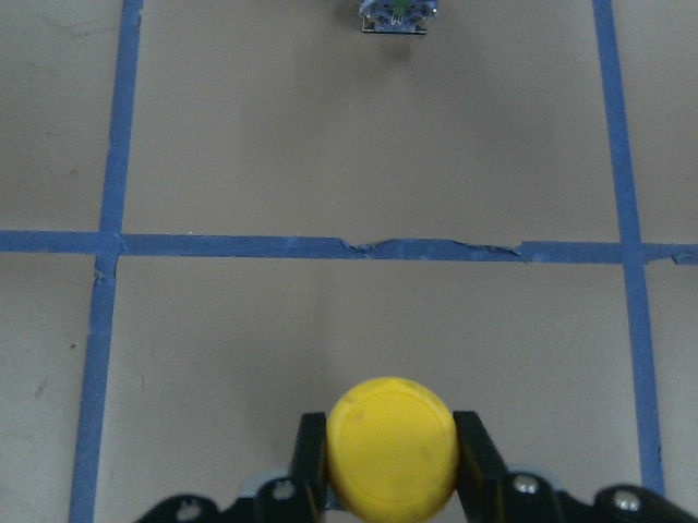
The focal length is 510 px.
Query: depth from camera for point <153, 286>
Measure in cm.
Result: Roughly 22.5 cm
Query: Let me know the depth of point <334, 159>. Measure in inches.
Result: Roughly 9.3 in
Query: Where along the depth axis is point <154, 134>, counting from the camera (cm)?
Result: Roughly 23.7 cm
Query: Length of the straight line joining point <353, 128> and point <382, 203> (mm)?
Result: Roughly 39 mm
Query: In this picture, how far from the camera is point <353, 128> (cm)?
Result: Roughly 24.0 cm
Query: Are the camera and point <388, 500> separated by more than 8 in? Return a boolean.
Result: False
